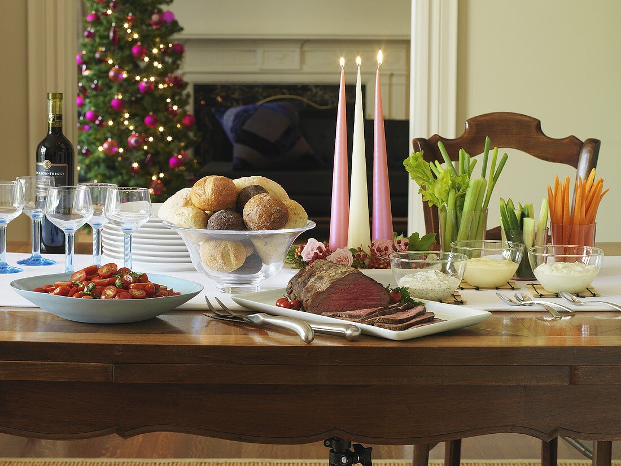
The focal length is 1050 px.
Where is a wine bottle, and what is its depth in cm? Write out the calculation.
Position in the image: (55, 168)
Edge pixels: (53, 253), (55, 92)
Size in the image = sqrt((55 - 53)**2 + (253 - 92)**2) = 161 px
Physical size ~ 31.2 cm
Distance = focal length * physical size / size in the image = 1050 * 31.2 / 161 = 203.5 cm
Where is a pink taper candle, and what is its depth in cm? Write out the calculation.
Position in the image: (341, 174)
Edge pixels: (339, 247), (342, 58)
Size in the image = sqrt((342 - 339)**2 + (247 - 58)**2) = 189 px
Physical size ~ 32.3 cm
Distance = focal length * physical size / size in the image = 1050 * 32.3 / 189 = 179.4 cm
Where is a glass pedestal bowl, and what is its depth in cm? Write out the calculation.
Position in the image: (238, 255)
Edge pixels: (190, 255), (314, 226)
Size in the image = sqrt((314 - 190)**2 + (255 - 226)**2) = 127 px
Physical size ~ 19.9 cm
Distance = focal length * physical size / size in the image = 1050 * 19.9 / 127 = 164.5 cm
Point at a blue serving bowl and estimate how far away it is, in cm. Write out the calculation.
Position in the image: (105, 305)
Edge pixels: (11, 284), (197, 294)
Size in the image = sqrt((197 - 11)**2 + (294 - 284)**2) = 186 px
Physical size ~ 26.5 cm
Distance = focal length * physical size / size in the image = 1050 * 26.5 / 186 = 149.6 cm
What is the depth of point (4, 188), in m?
1.770
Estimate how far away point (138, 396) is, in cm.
143.2
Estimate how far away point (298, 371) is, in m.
1.413
